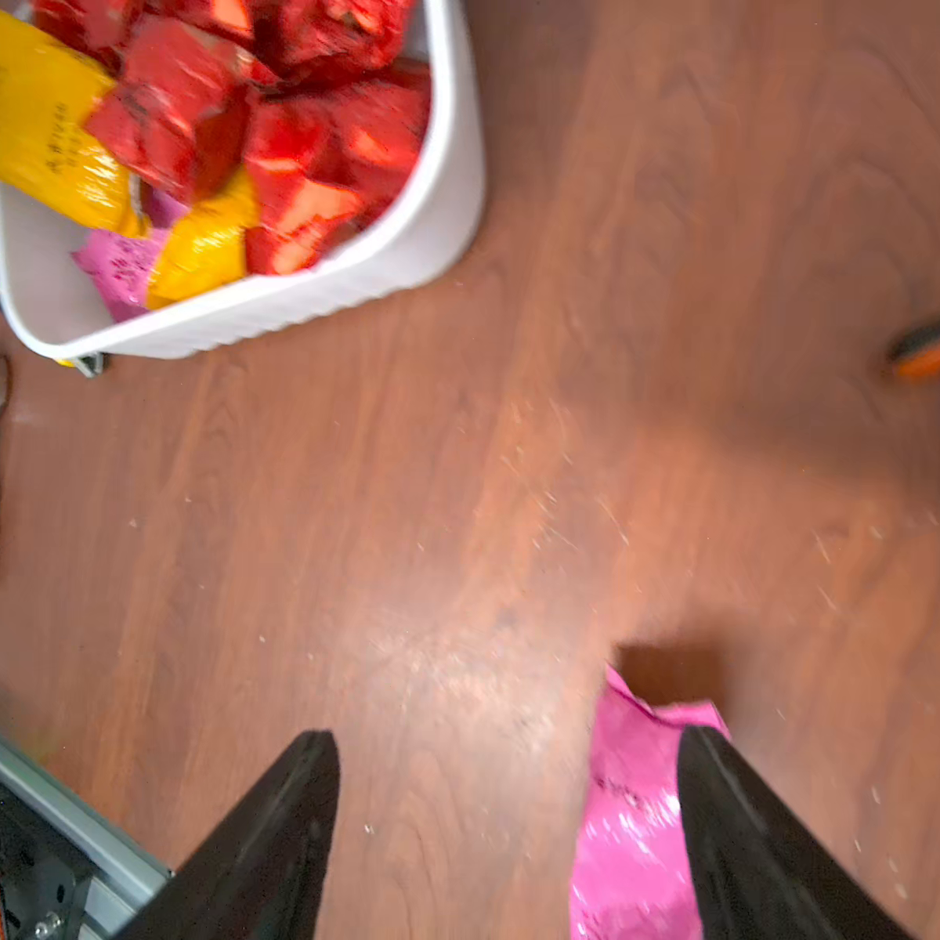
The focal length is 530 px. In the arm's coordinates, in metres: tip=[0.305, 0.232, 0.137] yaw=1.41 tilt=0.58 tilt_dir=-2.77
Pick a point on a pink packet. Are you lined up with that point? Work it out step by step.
Pink packet: pixel (631, 869)
Where the gripper would land: (613, 603)
Error right in the picture ≈ 0.011 m
Error up in the picture ≈ -0.074 m
Picture right, in the arm's axes = (cos(yaw), sin(yaw)) = (cos(1.41), sin(1.41)) = (0.160, 0.987)
Picture up, in the arm's axes = (-sin(yaw), cos(yaw)) = (-0.987, 0.160)
Move = error right × picture right + error up × picture up = 0.011 × (0.160, 0.987) + (-0.074) × (-0.987, 0.160) = (0.075, -0.001) m
Target = tip + move = (0.305, 0.232) + (0.075, -0.001) = (0.380, 0.231) m
Distance to move = √(0.075² + (-0.001)²) = 0.075 m
Lined up (within 0.02 m)? 0.075 ≥ 0.02, so no
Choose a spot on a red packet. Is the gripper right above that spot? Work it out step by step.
Red packet: pixel (171, 119)
Where the gripper would land: (613, 603)
Error right in the picture ≈ -0.143 m
Error up in the picture ≈ 0.164 m
Picture right, in the arm's axes = (cos(yaw), sin(yaw)) = (cos(1.41), sin(1.41)) = (0.160, 0.987)
Picture up, in the arm's axes = (-sin(yaw), cos(yaw)) = (-0.987, 0.160)
Move = error right × picture right + error up × picture up = -0.143 × (0.160, 0.987) + 0.164 × (-0.987, 0.160) = (-0.185, -0.115) m
Target = tip + move = (0.305, 0.232) + (-0.185, -0.115) = (0.120, 0.117) m
Distance to move = √((-0.185)² + (-0.115)²) = 0.218 m
Lined up (within 0.02 m)? 0.218 ≥ 0.02, so no
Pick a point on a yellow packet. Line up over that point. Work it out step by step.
Yellow packet: pixel (20, 89)
Where the gripper would land: (613, 603)
Error right in the picture ≈ -0.238 m
Error up in the picture ≈ 0.198 m
Picture right, in the arm's axes = (cos(yaw), sin(yaw)) = (cos(1.41), sin(1.41)) = (0.160, 0.987)
Picture up, in the arm's axes = (-sin(yaw), cos(yaw)) = (-0.987, 0.160)
Move = error right × picture right + error up × picture up = -0.238 × (0.160, 0.987) + 0.198 × (-0.987, 0.160) = (-0.234, -0.203) m
Target = tip + move = (0.305, 0.232) + (-0.234, -0.203) = (0.071, 0.029) m
Distance to move = √((-0.234)² + (-0.203)²) = 0.310 m
Lined up already (within 0.02 m)? 0.310 ≥ 0.02, so no
